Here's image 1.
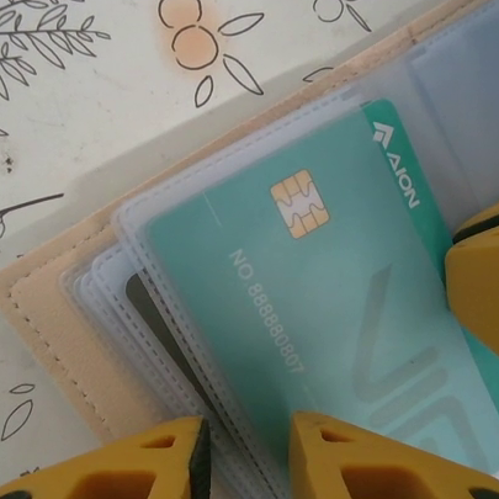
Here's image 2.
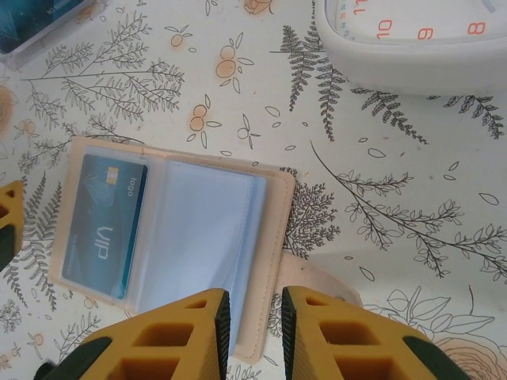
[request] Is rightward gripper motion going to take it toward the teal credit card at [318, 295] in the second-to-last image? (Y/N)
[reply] Y.
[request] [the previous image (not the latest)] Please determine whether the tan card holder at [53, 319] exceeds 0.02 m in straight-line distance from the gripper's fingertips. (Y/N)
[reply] Y.
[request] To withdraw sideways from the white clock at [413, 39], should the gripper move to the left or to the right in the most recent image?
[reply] Left.
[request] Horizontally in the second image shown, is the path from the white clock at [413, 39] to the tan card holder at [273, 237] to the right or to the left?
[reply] Left.
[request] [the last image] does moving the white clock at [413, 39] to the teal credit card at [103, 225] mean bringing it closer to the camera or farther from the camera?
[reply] Farther.
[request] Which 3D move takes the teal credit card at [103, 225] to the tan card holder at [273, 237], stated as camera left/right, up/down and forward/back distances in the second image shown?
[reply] Right 0.110 m, down 0.001 m and back 0.040 m.
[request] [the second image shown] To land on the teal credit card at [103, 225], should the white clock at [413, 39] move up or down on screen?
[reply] Down.
